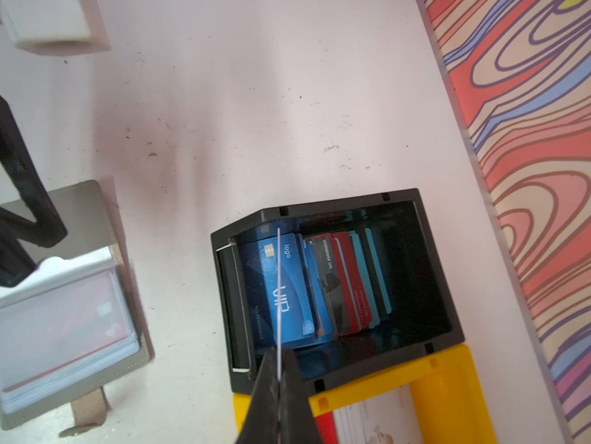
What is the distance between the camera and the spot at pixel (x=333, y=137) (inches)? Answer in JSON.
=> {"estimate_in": 12.3}
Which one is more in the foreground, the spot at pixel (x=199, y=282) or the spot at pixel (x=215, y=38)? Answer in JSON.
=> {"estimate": "spot at pixel (x=199, y=282)"}
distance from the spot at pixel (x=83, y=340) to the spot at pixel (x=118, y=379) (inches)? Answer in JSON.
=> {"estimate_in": 1.6}
